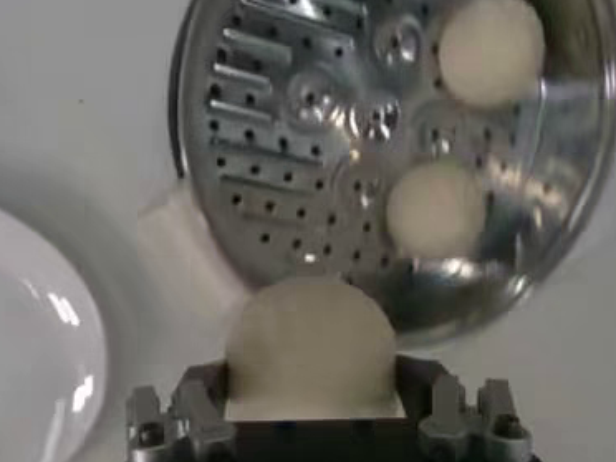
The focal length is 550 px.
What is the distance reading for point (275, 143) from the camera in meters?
0.39

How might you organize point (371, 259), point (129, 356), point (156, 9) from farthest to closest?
point (129, 356) > point (156, 9) > point (371, 259)

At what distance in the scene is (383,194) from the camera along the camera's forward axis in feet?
1.36

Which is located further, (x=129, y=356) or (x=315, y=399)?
(x=129, y=356)

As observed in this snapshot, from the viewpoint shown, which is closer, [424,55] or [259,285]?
[259,285]

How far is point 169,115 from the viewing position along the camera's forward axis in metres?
0.35

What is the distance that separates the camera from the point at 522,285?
0.39 metres

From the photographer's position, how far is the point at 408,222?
0.40 m

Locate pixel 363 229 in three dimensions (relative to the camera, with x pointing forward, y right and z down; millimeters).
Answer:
(418, 42, -1)

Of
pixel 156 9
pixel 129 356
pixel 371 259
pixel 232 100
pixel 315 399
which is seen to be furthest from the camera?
pixel 129 356

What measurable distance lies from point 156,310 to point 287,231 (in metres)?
0.21

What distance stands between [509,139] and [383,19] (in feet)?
0.44

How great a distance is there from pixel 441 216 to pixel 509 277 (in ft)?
0.23

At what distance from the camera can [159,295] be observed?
536mm

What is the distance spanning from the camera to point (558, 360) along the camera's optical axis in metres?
0.68

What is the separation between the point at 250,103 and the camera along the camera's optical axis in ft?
1.24

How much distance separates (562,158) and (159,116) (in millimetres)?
342

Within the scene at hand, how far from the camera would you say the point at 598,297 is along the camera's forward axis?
665mm

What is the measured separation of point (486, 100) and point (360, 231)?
0.426ft

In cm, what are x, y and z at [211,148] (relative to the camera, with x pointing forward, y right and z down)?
(37.5, -6.6, -5.6)

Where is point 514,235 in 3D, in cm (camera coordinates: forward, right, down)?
(42.1, 15.8, 0.4)

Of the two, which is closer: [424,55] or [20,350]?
[424,55]

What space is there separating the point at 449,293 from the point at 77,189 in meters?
0.34
